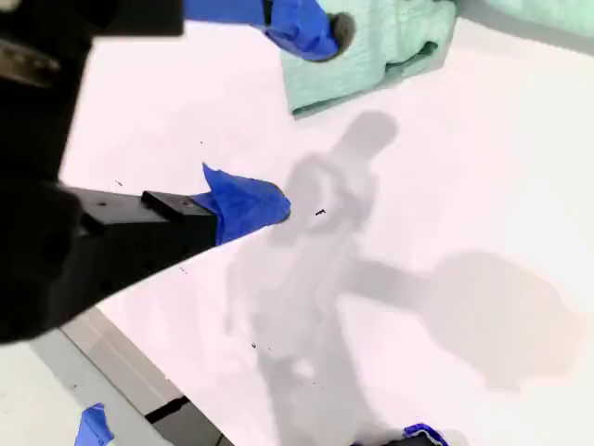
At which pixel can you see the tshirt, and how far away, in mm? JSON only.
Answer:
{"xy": [390, 47], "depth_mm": 137}

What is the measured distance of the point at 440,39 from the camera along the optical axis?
0.131 metres

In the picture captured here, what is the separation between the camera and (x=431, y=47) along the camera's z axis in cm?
13.5

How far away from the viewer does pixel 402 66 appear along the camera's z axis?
0.460ft

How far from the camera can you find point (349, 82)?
0.146 m

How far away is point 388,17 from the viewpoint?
0.134 m
